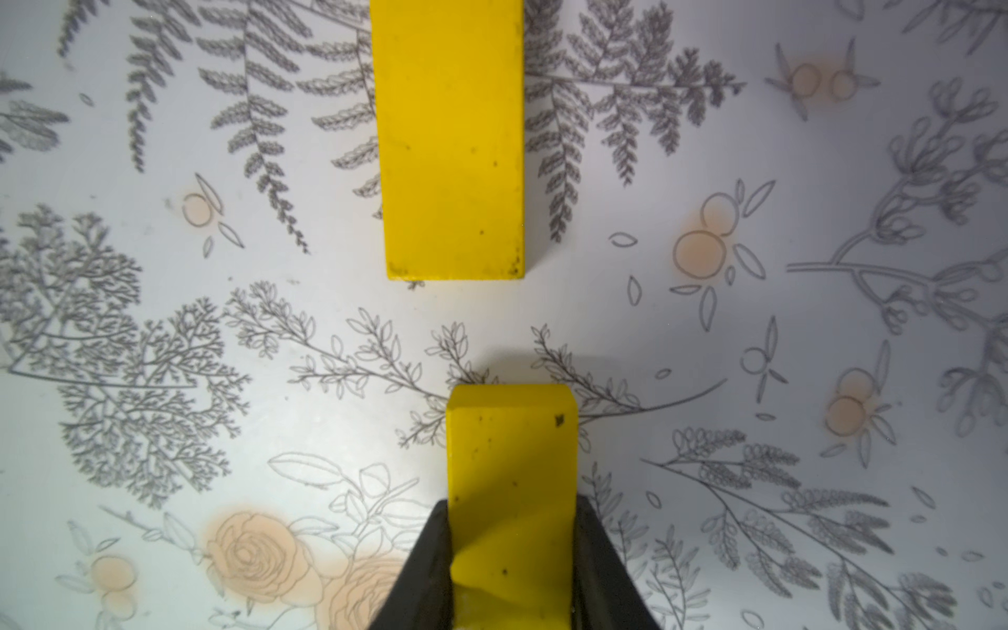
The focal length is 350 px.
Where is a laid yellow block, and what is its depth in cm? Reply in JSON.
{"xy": [450, 137], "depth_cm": 7.3}
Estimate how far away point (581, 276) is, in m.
0.092
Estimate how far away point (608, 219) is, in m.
0.090
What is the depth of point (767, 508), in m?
0.100
